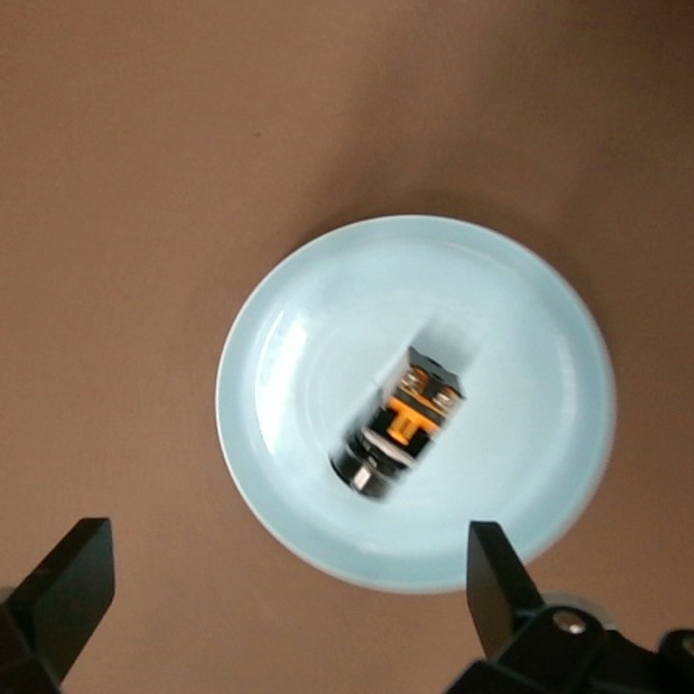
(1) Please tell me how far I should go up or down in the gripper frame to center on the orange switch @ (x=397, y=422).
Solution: 1.1 cm up.
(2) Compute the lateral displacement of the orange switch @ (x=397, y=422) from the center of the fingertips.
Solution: 4.0 cm to the right.
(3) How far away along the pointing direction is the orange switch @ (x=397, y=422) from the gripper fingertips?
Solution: Roughly 10.3 cm.
